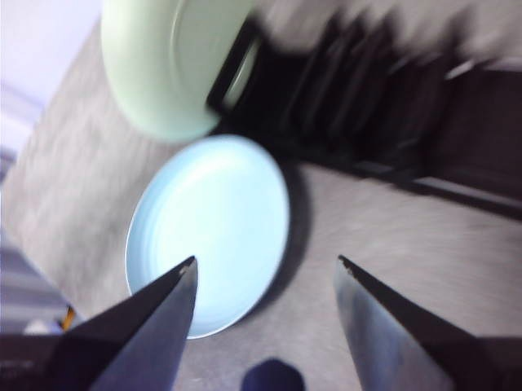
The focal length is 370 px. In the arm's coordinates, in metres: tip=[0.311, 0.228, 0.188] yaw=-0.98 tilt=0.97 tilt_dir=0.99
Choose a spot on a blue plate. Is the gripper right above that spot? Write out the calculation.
Blue plate: pixel (213, 229)
Going straight down, the gripper lands at: (380, 328)
Gap right in the image ≈ -0.156 m
Gap up in the image ≈ 0.106 m
Image right, in the arm's axes = (cos(yaw), sin(yaw)) = (cos(-0.98), sin(-0.98)) = (0.557, -0.830)
Image up, in the arm's axes = (-sin(yaw), cos(yaw)) = (0.830, 0.557)
Move = gap right × image right + gap up × image up = -0.156 × (0.557, -0.830) + 0.106 × (0.830, 0.557) = (0.001, 0.189) m
Goal = tip + move = (0.311, 0.228) + (0.001, 0.189) = (0.312, 0.417) m
Distance to move = √(0.001² + 0.189²) = 0.189 m
Lined up (within 0.02 m)? 0.189 ≥ 0.02, so no
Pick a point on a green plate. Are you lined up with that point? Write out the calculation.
Green plate: pixel (175, 61)
Going straight down, the gripper lands at: (380, 328)
Gap right in the image ≈ -0.099 m
Gap up in the image ≈ 0.184 m
Image right, in the arm's axes = (cos(yaw), sin(yaw)) = (cos(-0.98), sin(-0.98)) = (0.557, -0.830)
Image up, in the arm's axes = (-sin(yaw), cos(yaw)) = (0.830, 0.557)
Move = gap right × image right + gap up × image up = -0.099 × (0.557, -0.830) + 0.184 × (0.830, 0.557) = (0.098, 0.185) m
Goal = tip + move = (0.311, 0.228) + (0.098, 0.185) = (0.409, 0.413) m
Distance to move = √(0.098² + 0.185²) = 0.209 m
Lined up (within 0.02 m)? 0.209 ≥ 0.02, so no
